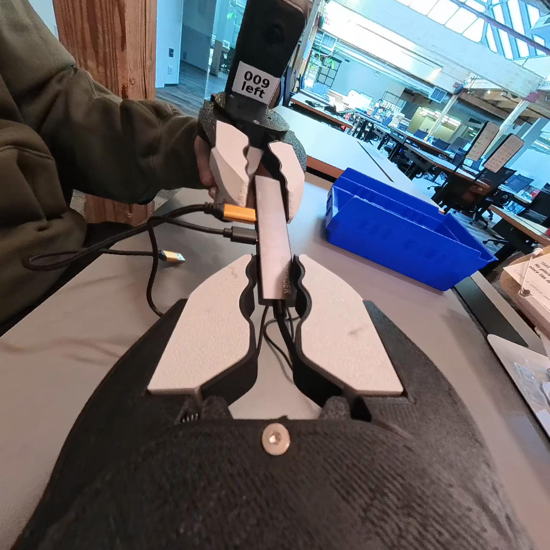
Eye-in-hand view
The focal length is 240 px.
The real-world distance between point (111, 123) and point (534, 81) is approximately 318.2 in.
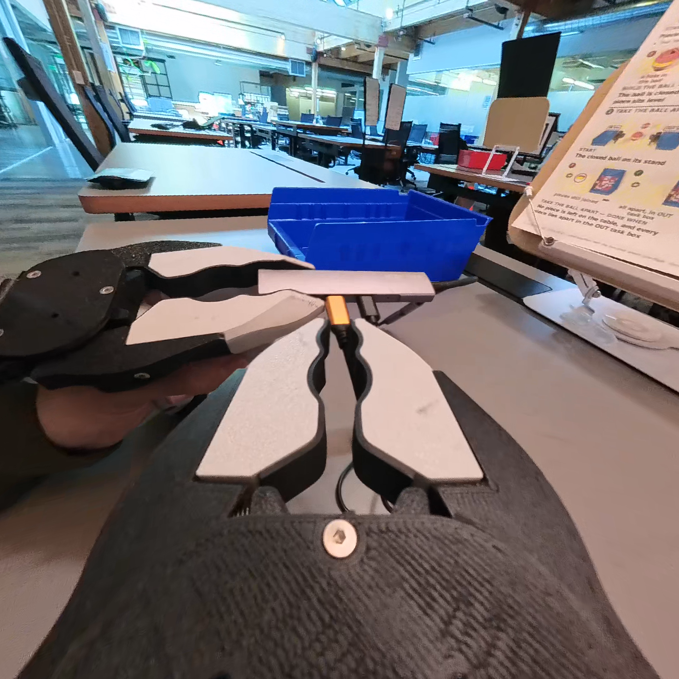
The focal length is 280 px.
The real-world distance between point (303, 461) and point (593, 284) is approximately 21.1 in.
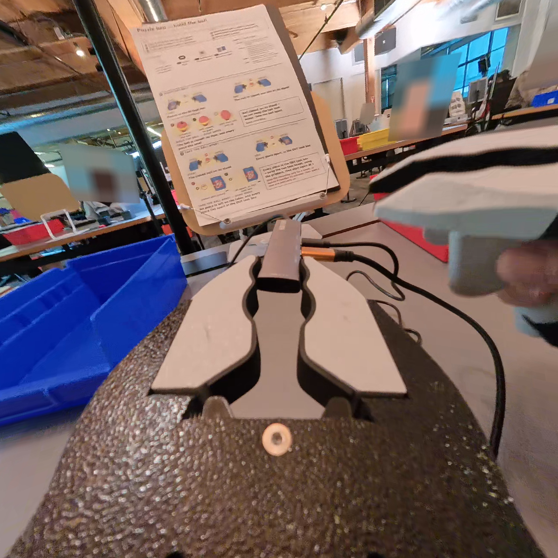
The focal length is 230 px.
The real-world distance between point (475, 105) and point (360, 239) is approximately 205.5 in.
